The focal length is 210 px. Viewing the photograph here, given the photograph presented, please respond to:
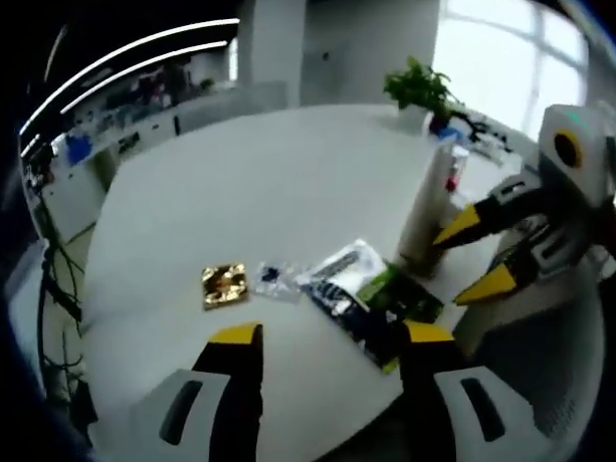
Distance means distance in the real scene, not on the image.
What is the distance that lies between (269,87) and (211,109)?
831 millimetres

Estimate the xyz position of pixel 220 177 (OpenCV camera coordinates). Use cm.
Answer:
(-21.0, -12.8, 46.9)

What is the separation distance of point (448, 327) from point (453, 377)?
20.6 centimetres

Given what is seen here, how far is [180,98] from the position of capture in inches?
97.85

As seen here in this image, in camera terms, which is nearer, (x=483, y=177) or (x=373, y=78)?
(x=483, y=177)

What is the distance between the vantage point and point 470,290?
110 millimetres

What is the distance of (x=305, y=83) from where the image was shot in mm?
2769

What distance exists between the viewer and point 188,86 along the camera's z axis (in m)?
2.47

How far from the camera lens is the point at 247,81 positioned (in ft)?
6.83

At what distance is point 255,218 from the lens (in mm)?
354

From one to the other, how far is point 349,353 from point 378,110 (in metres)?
1.37

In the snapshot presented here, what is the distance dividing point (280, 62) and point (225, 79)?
242.2 centimetres

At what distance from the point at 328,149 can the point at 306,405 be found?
1.945 ft

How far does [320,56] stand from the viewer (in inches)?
91.19

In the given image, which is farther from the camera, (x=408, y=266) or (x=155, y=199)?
(x=155, y=199)

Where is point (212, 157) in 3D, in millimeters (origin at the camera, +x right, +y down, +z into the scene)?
(-291, -221, 571)

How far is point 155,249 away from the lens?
30.1cm

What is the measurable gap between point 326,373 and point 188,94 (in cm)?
380.9

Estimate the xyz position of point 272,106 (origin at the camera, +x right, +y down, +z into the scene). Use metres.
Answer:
(-0.332, -1.107, 1.663)

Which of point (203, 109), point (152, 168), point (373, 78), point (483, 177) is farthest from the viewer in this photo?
point (373, 78)

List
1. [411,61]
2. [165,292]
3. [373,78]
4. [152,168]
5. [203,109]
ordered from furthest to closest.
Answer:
1. [373,78]
2. [203,109]
3. [411,61]
4. [152,168]
5. [165,292]

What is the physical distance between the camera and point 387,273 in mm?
262

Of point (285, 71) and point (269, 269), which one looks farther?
point (285, 71)
